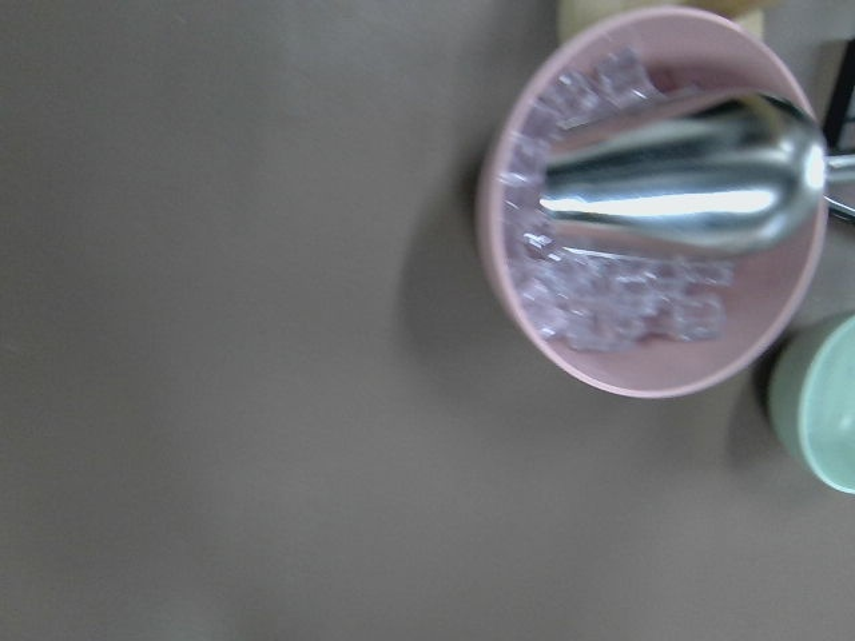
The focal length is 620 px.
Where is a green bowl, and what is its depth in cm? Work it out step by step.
Pixel: (818, 446)
Edges: (812, 327), (812, 472)
Span in pixels = 472 - 327 = 145 px
Real span ≈ 10.7 cm
Distance from the camera = focal length × real span / span in pixels = 620 × 10.7 / 145 = 45.8 cm
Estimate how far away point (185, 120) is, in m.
0.336
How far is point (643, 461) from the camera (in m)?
0.442
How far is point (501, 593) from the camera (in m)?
0.420
